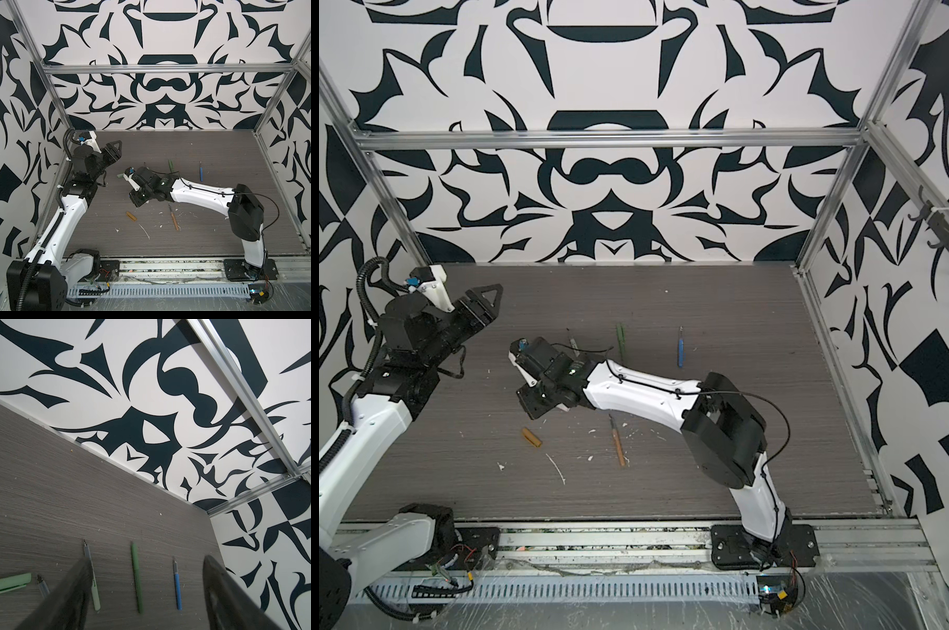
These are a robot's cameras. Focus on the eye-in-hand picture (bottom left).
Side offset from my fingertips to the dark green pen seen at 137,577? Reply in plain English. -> Roughly 1.5 cm left for the dark green pen seen at 137,577.
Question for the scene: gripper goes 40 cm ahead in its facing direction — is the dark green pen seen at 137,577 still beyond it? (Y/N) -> N
